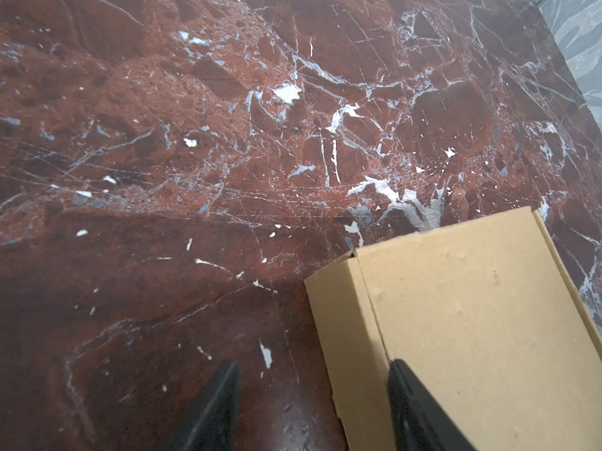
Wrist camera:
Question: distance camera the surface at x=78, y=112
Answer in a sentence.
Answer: The surface at x=78, y=112 appears at a camera distance of 0.14 meters.

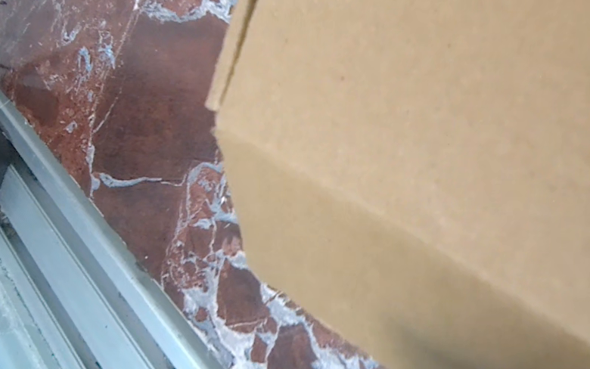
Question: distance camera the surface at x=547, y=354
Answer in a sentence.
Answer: The surface at x=547, y=354 appears at a camera distance of 0.08 meters.

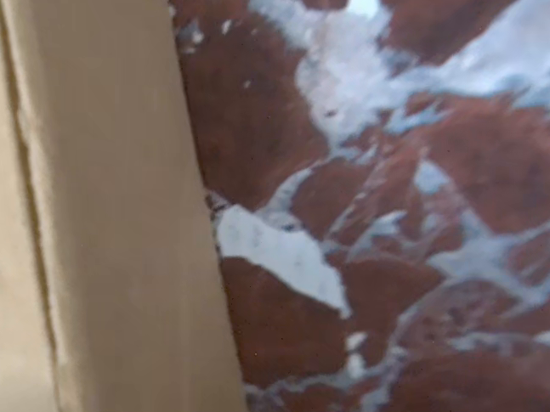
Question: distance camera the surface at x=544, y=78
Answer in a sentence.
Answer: The surface at x=544, y=78 appears at a camera distance of 0.10 meters.

